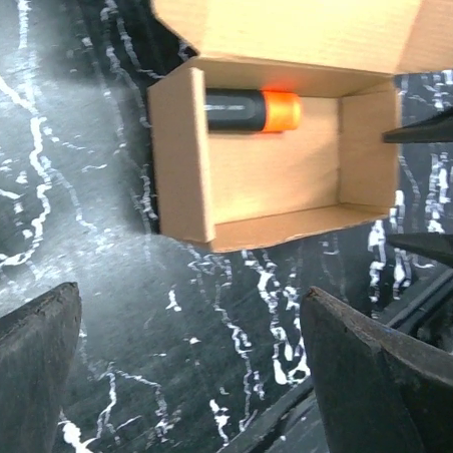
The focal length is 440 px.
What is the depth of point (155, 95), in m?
0.253
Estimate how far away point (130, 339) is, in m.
0.276
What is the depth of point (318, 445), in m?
0.406
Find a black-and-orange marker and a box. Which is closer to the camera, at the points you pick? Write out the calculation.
Black-and-orange marker: pixel (243, 110), depth ≈ 28.1 cm
Box: pixel (261, 188), depth ≈ 31.8 cm
Depths: 28.1 < 31.8
Answer: black-and-orange marker
